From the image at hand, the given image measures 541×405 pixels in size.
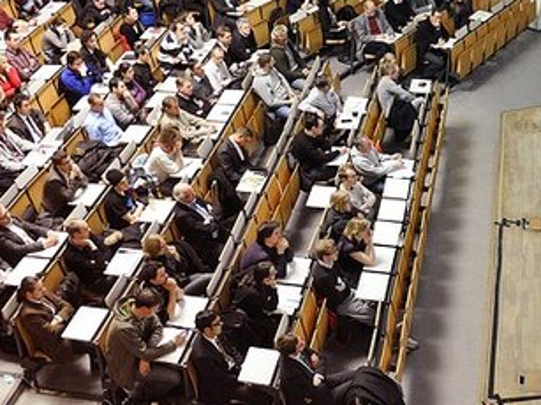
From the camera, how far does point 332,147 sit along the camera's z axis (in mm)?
9178

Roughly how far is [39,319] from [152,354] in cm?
93

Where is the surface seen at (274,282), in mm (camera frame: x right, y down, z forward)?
(27, 610, 6152)

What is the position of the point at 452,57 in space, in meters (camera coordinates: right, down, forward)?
(2.46, -1.97, 11.15)

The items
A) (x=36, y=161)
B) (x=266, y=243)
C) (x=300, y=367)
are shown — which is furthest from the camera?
(x=36, y=161)

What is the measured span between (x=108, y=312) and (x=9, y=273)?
979mm

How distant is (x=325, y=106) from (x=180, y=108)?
163 centimetres

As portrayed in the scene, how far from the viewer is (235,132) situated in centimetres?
874

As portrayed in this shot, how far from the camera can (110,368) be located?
5.79 metres

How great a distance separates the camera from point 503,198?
874 cm

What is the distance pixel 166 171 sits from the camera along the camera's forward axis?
7.87 meters

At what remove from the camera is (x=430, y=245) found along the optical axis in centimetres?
821

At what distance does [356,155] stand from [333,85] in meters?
2.42

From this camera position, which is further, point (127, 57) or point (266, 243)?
point (127, 57)

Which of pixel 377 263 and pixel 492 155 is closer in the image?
pixel 377 263

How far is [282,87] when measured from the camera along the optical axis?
9863 millimetres

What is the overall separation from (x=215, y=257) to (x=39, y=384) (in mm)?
1953

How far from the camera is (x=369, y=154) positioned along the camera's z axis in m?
8.12

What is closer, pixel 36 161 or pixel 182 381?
pixel 182 381

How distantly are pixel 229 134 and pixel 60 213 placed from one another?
201cm

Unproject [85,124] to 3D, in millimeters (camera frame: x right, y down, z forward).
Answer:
(-1928, -812, 8540)

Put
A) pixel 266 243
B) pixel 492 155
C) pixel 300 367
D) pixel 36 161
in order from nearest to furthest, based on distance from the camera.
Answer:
pixel 300 367 → pixel 266 243 → pixel 36 161 → pixel 492 155

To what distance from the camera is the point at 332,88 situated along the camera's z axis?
988 centimetres
